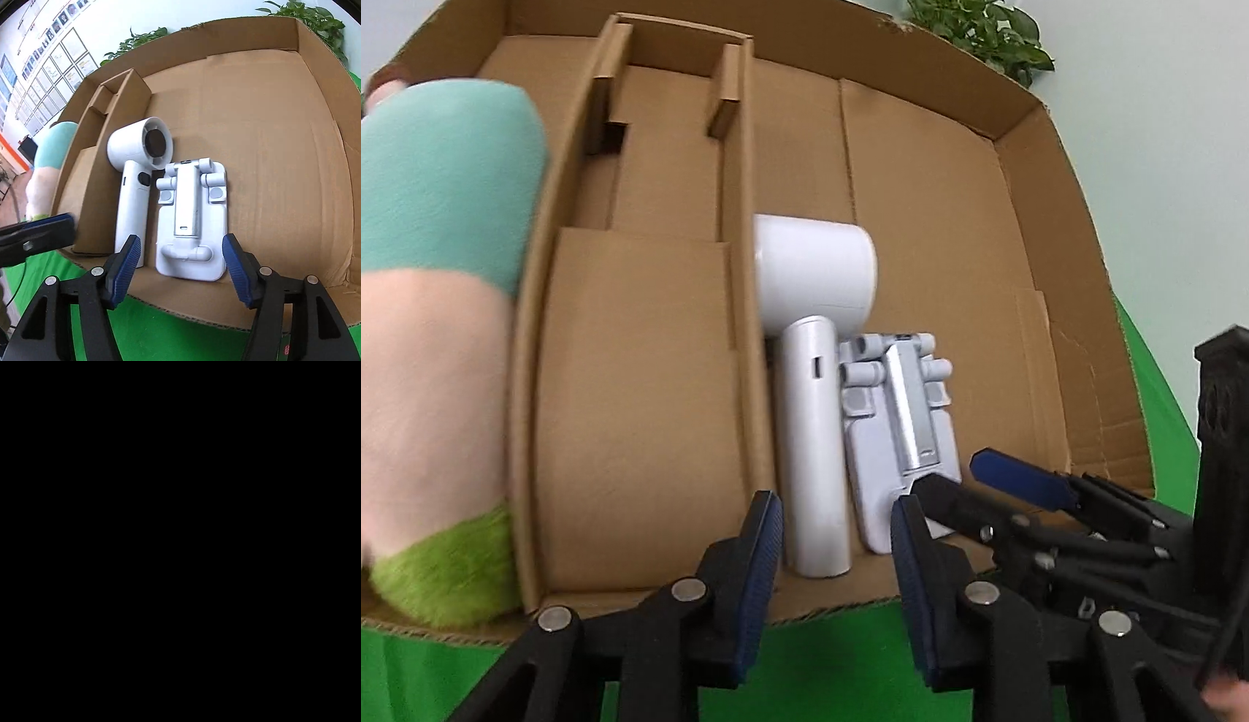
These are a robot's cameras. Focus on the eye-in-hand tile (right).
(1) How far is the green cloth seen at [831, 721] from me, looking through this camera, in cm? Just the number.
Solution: 15
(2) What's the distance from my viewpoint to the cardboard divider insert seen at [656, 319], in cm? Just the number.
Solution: 15
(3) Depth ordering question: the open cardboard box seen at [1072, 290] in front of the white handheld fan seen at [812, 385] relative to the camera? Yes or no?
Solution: No
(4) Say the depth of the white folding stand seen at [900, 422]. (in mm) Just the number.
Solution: 205
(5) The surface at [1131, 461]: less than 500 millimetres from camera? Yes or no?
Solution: Yes
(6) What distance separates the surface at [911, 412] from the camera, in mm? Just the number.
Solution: 207
